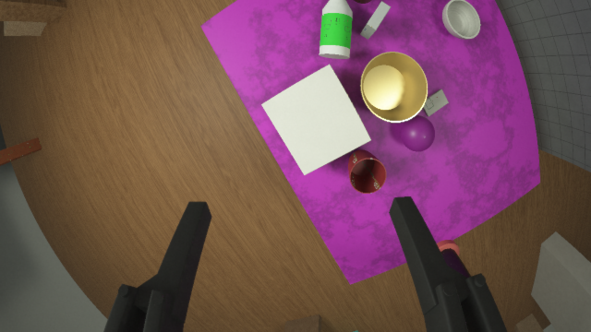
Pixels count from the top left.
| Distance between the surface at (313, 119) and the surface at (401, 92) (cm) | 18.0 |
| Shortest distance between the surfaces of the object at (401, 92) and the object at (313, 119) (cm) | 1.9 |
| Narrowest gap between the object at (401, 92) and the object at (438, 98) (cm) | 3.1 |
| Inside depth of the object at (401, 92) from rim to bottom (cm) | 6.6 |
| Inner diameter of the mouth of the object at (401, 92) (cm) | 11.1 |
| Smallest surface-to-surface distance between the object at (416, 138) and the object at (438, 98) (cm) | 1.7 |
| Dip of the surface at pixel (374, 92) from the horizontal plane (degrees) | 0 |
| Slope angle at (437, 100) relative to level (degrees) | 0 |
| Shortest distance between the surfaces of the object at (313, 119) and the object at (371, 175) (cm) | 1.6 |
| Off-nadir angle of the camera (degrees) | 19 |
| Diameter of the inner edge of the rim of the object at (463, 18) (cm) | 7.5 |
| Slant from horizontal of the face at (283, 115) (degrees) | 0 |
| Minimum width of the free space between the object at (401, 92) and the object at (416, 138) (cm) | 1.4 |
